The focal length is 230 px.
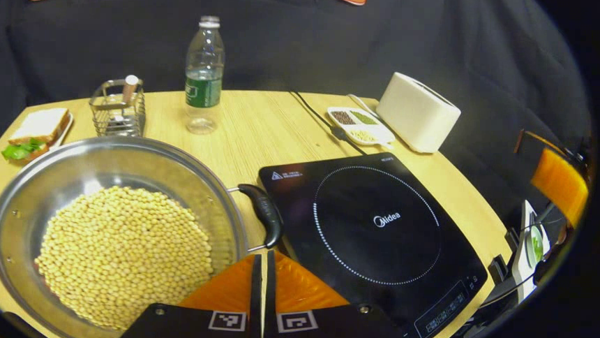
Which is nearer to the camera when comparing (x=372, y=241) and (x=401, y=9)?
(x=372, y=241)

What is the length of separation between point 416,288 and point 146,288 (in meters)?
0.267

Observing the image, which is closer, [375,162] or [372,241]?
[372,241]

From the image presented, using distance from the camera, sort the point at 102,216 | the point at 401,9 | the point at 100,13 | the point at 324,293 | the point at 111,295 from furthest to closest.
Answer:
1. the point at 401,9
2. the point at 100,13
3. the point at 102,216
4. the point at 111,295
5. the point at 324,293

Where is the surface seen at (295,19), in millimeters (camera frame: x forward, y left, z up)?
(490, -11, 466)

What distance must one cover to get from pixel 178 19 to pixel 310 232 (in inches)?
23.13

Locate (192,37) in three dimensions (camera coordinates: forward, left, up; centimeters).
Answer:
(42.5, 25.7, 38.0)

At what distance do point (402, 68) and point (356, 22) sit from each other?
1.121 ft

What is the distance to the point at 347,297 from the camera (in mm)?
167

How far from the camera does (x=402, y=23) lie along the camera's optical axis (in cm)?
60.7

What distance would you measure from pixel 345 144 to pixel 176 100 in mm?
393

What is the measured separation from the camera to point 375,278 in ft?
0.611

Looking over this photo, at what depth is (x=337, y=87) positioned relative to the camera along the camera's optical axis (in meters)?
0.751

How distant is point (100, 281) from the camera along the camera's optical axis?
0.118m

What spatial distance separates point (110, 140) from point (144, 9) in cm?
44.0

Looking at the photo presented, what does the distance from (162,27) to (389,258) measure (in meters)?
0.677

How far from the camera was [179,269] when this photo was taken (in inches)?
6.73

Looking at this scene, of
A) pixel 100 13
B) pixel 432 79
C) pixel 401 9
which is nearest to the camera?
pixel 100 13

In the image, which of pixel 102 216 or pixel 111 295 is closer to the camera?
pixel 111 295

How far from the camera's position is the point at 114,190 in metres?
0.193

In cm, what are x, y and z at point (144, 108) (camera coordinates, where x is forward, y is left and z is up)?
(31.6, 27.7, 12.1)

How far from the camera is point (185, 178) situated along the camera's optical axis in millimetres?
212

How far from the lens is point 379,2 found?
20.14 inches
